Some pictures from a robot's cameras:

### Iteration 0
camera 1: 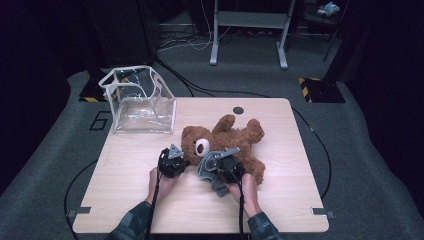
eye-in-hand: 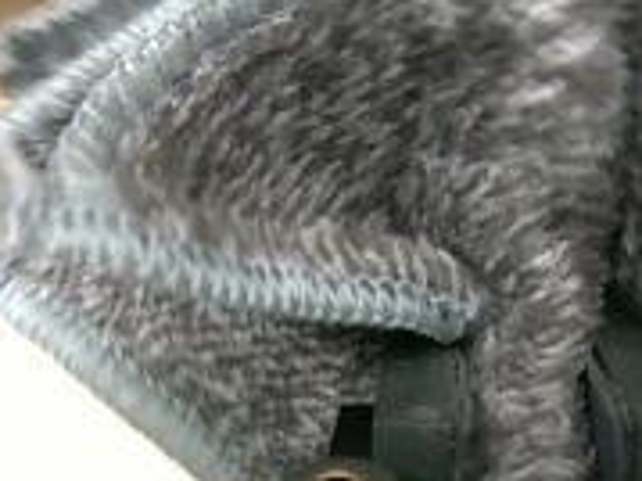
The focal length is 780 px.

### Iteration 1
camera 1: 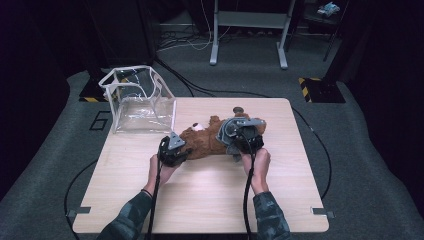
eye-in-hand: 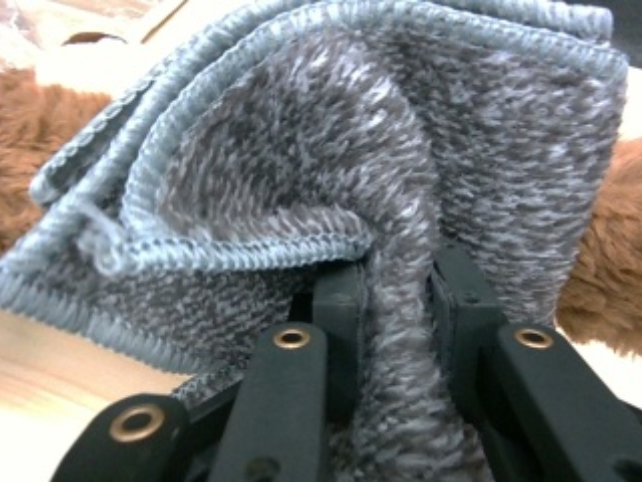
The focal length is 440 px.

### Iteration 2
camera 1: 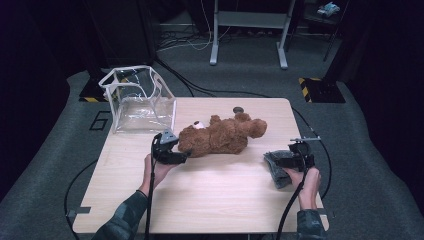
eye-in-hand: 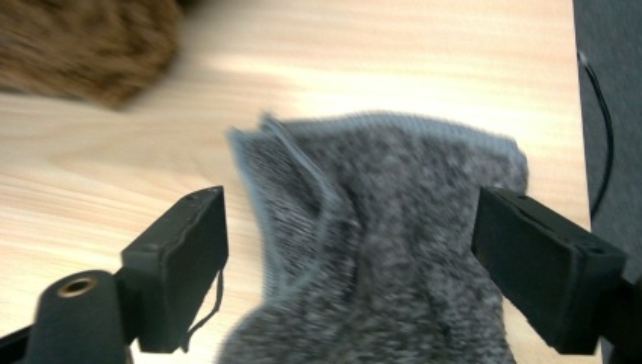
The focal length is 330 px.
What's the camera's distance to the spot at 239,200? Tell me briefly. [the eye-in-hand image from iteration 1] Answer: Approximately 8.4 cm.
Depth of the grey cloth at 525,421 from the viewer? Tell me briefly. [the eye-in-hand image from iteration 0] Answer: Somewhere near 8.0 cm.
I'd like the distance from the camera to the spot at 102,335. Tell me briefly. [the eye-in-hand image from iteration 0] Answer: Approximately 9.0 cm.
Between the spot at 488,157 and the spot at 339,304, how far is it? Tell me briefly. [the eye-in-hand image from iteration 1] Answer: It's about 4.3 cm.
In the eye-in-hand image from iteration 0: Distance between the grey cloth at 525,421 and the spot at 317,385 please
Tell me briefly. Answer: It's about 2.6 cm.
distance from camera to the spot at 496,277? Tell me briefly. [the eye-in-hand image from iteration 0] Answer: Roughly 8.6 cm from the viewpoint.
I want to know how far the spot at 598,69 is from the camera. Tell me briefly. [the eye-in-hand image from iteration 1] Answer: Roughly 7.7 cm.
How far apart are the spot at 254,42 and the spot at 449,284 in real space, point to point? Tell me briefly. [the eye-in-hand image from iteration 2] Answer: Just about 18.3 cm.
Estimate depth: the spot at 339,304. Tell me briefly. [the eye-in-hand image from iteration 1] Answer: About 7.5 cm.
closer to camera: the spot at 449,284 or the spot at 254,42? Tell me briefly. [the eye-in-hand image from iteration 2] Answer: The closer one is the spot at 449,284.
